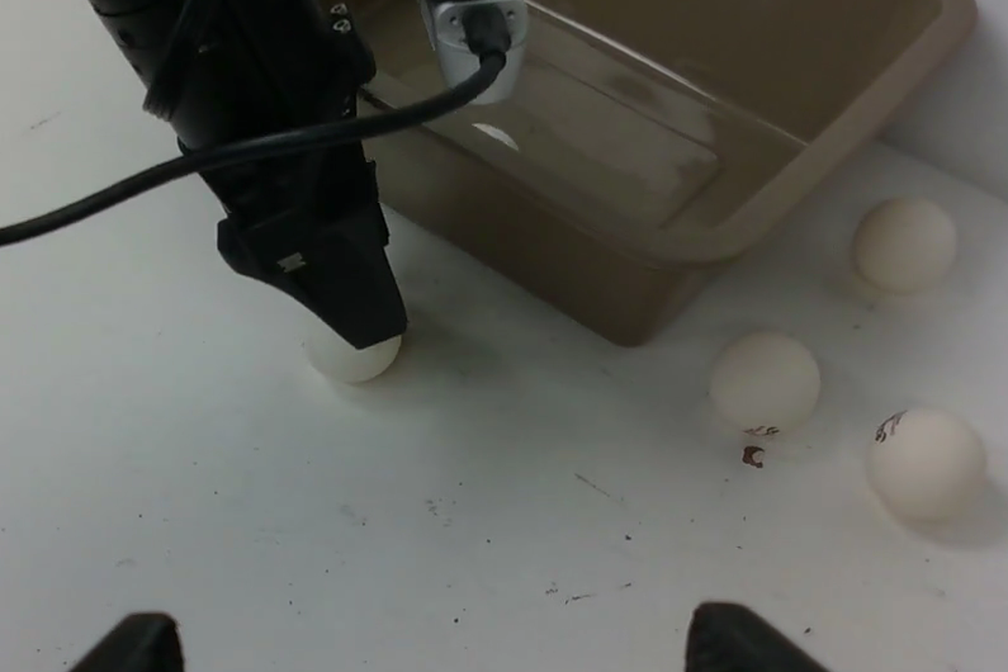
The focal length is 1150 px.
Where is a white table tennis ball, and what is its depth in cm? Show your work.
Position in the image: (908, 227)
Edges: (904, 198), (904, 293)
Apparent span = 293 - 198 = 95 px
Physical span: about 4.0 cm
Distance from the camera = focal length * physical span / apparent span = 1150 * 4.0 / 95 = 48.4 cm
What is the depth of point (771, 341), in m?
0.434
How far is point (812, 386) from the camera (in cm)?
43.0
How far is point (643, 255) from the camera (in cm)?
38.9
